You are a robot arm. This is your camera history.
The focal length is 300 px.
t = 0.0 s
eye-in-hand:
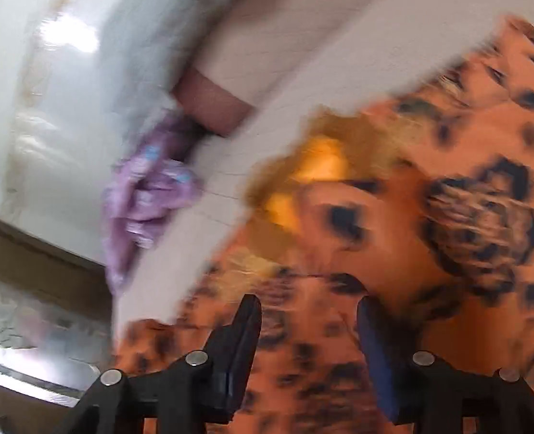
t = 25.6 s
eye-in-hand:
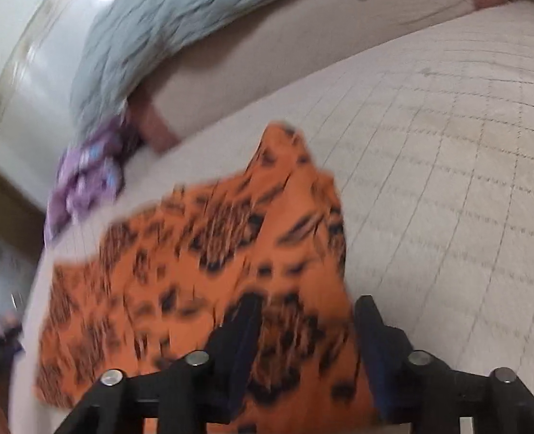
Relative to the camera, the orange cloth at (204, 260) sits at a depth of 25.0 cm.
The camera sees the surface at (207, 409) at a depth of 6.6 cm.
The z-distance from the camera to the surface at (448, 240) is 16.8 cm.
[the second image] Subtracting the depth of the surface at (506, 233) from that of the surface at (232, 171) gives 21.8 cm.
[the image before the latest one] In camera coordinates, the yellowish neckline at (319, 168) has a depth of 22.6 cm.
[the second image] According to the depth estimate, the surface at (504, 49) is 23.9 cm from the camera.
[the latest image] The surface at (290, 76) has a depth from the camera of 47.9 cm.
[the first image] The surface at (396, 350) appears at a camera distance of 7.3 cm.
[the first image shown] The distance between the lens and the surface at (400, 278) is 11.5 cm.
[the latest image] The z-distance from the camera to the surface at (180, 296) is 24.1 cm.
